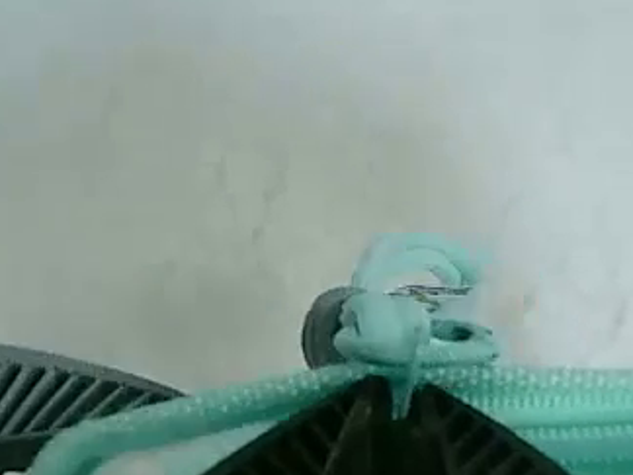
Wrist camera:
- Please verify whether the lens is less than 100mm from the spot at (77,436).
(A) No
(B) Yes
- (A)
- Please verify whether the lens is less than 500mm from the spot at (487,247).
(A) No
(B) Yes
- (B)
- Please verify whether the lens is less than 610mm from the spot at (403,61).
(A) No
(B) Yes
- (B)
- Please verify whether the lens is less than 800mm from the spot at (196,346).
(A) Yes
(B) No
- (A)
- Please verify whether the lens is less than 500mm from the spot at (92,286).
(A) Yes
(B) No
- (A)
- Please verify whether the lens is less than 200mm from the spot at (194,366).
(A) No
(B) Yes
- (A)
